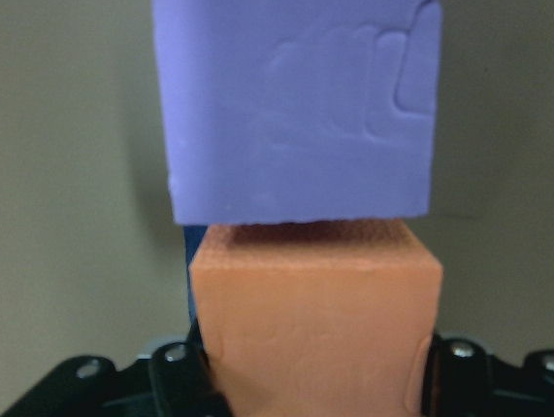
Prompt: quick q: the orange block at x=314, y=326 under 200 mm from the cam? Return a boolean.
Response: True

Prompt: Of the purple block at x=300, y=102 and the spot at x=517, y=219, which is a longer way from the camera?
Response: That would be the spot at x=517, y=219.

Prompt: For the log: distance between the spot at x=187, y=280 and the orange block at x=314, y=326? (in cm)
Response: That's roughly 8 cm.

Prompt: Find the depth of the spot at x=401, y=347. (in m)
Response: 0.11 m from the camera.

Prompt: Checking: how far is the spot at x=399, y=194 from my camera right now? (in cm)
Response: About 10 cm from the camera.

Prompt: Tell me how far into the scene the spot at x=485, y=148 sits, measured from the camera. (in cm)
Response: That's 16 cm.

